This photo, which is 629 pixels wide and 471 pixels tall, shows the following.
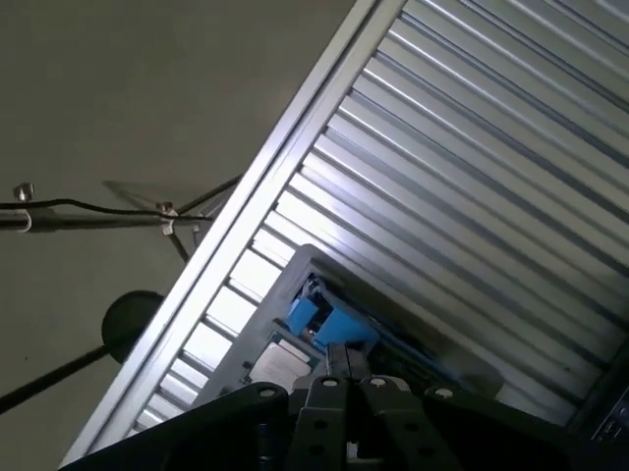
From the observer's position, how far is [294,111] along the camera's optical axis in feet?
1.116

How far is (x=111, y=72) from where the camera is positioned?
42.78 inches

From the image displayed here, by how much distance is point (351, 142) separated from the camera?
1.117 ft

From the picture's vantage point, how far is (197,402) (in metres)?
0.342

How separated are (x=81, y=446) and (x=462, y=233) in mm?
394

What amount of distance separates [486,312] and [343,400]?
10.61 inches

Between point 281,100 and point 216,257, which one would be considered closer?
point 216,257

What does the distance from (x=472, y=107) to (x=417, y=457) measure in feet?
1.060

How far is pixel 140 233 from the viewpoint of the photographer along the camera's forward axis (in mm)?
1121

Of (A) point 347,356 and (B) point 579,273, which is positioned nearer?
(A) point 347,356

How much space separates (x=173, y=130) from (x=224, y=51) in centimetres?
26.0

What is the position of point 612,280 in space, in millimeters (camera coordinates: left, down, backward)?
(-260, 34, -334)

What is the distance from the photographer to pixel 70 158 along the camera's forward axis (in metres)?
1.095

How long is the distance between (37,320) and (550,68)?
1.359 metres

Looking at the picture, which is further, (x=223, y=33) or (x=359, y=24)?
(x=223, y=33)

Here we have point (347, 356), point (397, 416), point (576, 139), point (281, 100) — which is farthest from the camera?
point (281, 100)

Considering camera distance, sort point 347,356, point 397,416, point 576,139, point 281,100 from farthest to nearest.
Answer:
1. point 281,100
2. point 576,139
3. point 347,356
4. point 397,416

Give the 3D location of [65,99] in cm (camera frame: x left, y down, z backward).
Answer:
(70.6, -40.2, -109.3)

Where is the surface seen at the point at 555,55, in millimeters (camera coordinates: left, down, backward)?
(-210, -161, -334)

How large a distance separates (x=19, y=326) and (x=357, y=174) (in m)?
1.257

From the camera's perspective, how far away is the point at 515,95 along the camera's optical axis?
1.100ft

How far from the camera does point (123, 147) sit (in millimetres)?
1087

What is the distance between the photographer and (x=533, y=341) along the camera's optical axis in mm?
338
